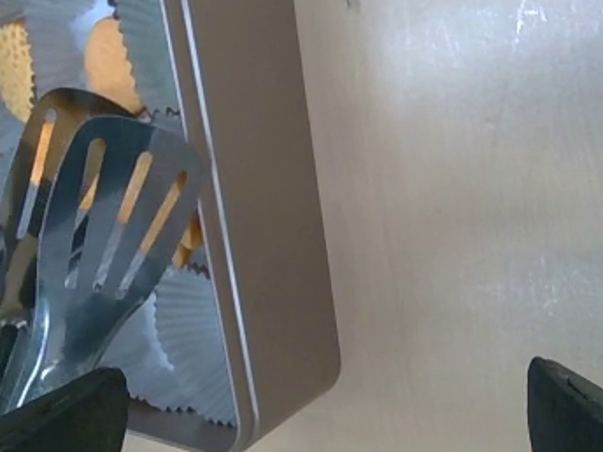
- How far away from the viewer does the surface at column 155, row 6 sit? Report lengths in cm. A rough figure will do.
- 26 cm
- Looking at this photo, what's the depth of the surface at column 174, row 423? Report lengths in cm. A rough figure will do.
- 29 cm
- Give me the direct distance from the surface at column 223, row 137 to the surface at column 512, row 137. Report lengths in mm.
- 91 mm
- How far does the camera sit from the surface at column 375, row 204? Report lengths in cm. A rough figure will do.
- 25 cm
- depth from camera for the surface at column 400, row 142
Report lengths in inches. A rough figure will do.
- 9 in
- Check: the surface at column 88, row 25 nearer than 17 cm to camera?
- no
